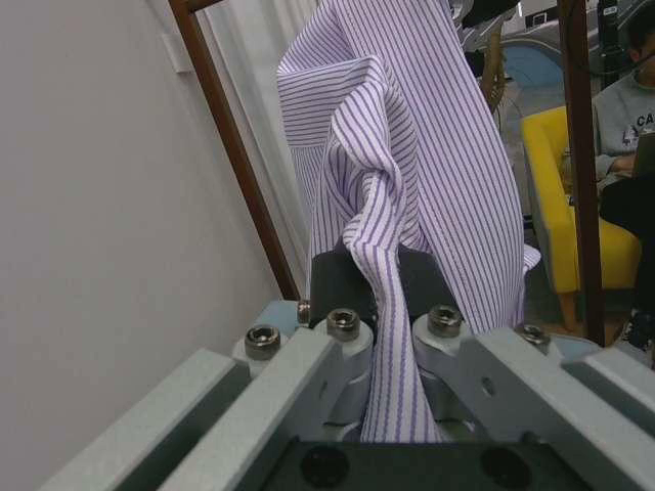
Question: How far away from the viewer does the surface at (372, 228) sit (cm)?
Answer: 15.5 cm

